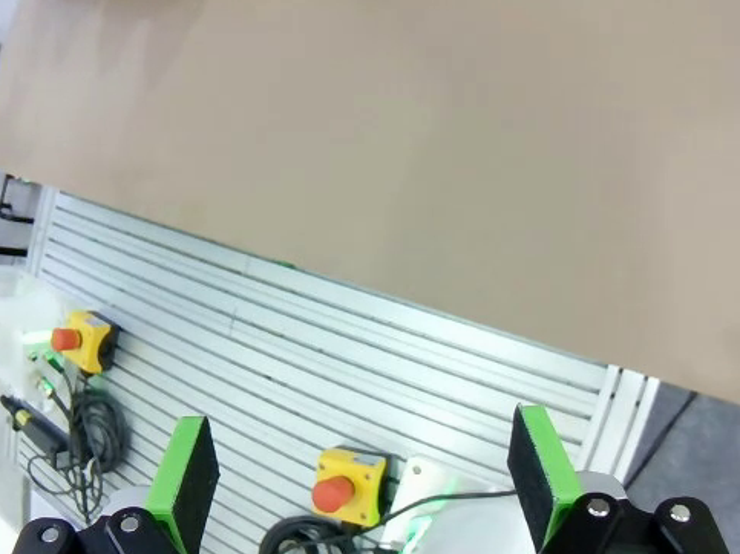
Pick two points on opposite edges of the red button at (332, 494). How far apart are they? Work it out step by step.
Real span ≈ 4.4 cm
Edges: (313, 494), (353, 494)
Apparent span = 353 - 313 = 40 px
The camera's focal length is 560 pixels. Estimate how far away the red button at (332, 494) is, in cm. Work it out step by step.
Distance from the camera = focal length · real span / apparent span = 560 · 4.4 / 40 = 61.6 cm
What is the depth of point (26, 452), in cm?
93.6
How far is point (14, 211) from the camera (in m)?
2.226
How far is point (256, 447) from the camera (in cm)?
72.7
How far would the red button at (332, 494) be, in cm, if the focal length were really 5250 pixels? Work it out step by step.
Distance from the camera = focal length · real span / apparent span = 5250 · 4.4 / 40 = 577.5 cm
